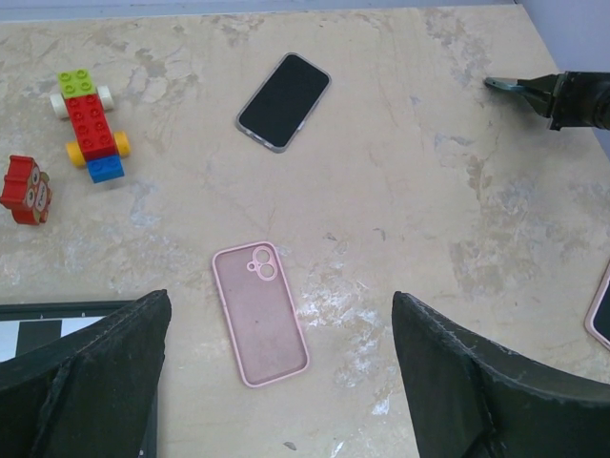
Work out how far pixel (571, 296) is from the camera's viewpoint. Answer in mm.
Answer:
584 millimeters
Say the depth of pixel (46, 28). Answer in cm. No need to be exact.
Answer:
50 centimeters
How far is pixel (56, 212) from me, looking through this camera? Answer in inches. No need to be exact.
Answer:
17 inches
